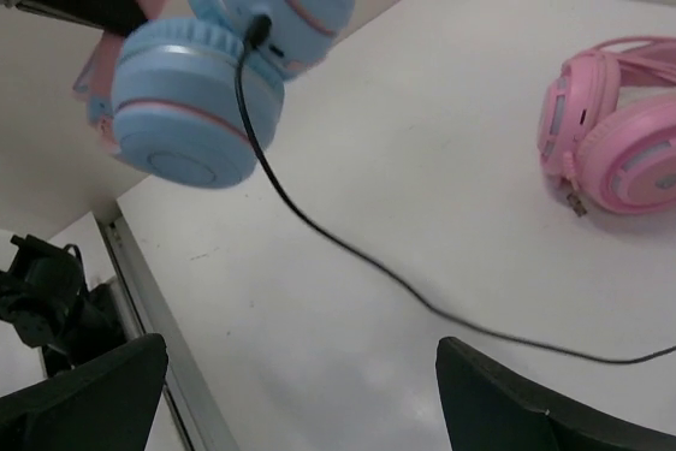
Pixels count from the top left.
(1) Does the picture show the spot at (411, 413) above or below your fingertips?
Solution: below
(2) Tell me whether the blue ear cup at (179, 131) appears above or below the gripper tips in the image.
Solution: above
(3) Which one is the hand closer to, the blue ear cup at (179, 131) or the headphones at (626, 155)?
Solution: the blue ear cup
